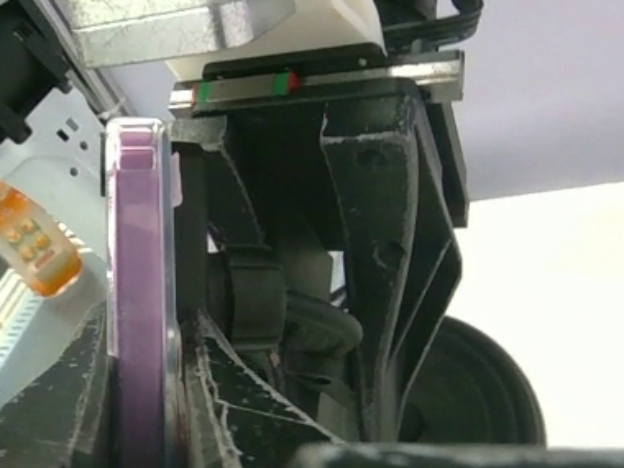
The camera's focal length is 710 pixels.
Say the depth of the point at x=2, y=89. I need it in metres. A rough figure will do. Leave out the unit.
0.39
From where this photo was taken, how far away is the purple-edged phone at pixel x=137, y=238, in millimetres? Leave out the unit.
115
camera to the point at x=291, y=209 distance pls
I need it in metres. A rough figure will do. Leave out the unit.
0.23
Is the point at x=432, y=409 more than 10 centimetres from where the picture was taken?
Yep.
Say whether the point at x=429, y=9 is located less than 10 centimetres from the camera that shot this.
Nope.
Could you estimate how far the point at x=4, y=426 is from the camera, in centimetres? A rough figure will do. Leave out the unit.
8
